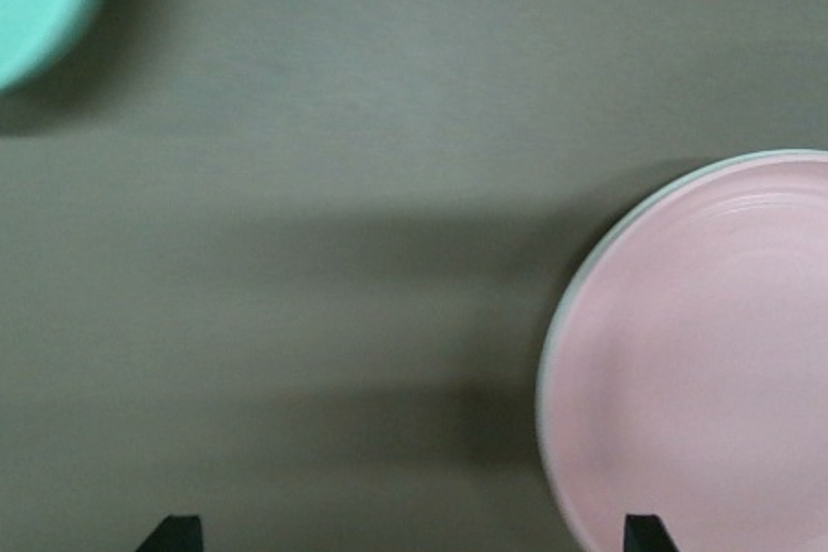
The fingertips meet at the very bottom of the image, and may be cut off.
**For the next grasp on the pink plate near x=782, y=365, shift left or shift right?**
Right.

**Looking down the gripper's axis, how far ahead of the tips is the pink plate (centimeters)?**
Approx. 14.2 cm.

